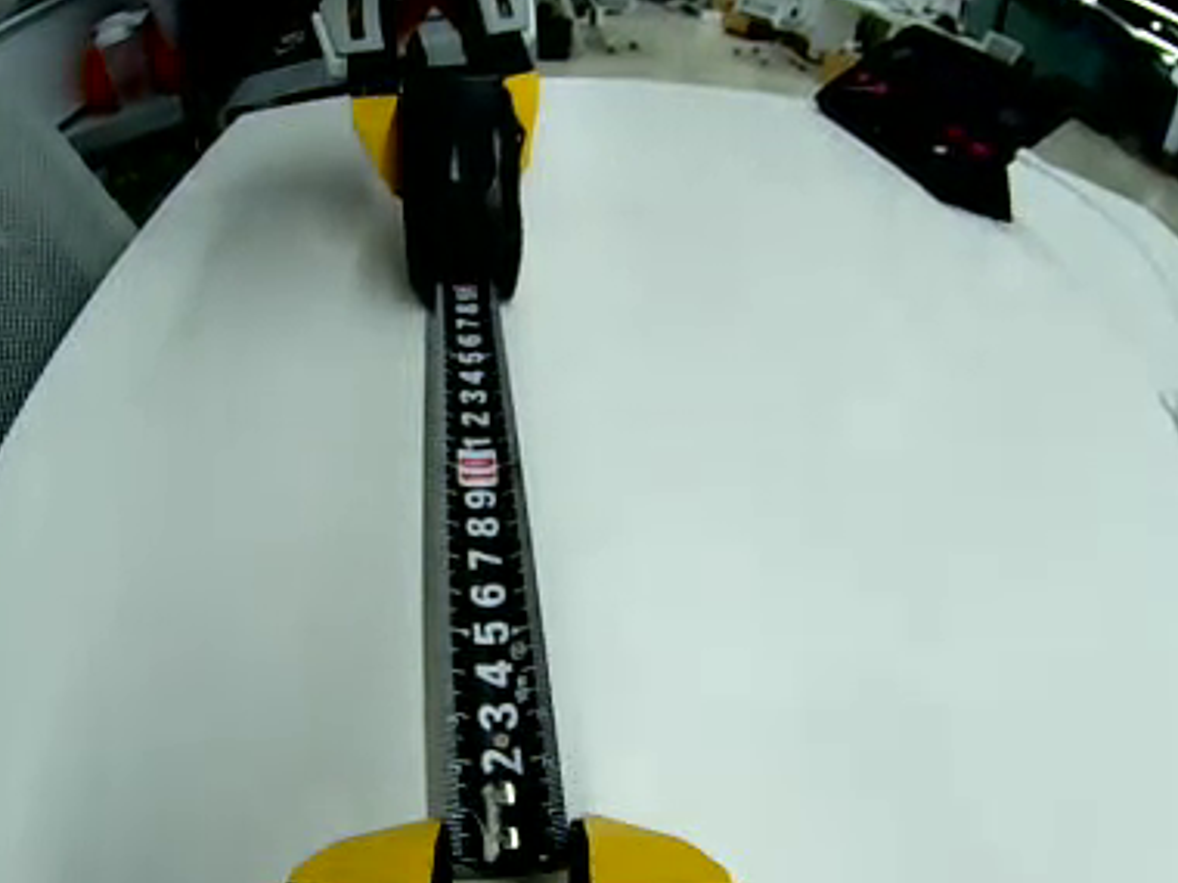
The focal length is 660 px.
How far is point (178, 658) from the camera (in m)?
0.153
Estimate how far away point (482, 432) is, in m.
0.189
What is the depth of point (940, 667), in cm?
14.8
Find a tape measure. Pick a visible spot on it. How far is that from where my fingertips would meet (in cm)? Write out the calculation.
Where the fingertips would meet: pixel (529, 797), depth: about 12.5 cm
Tape measure: pixel (497, 807), depth: about 11.8 cm
Ahead = object depth - fingertip depth = 11.8 - 12.5 = -0.7 cm
Right of the fingertips: about -0.6 cm
Down from the fingertips: about -0.1 cm
Distance = sqrt(ahead^2 + right^2 + down^2) = sqrt((-0.7)^2 + (-0.6)^2 + (-0.1)^2) = 0.9 cm
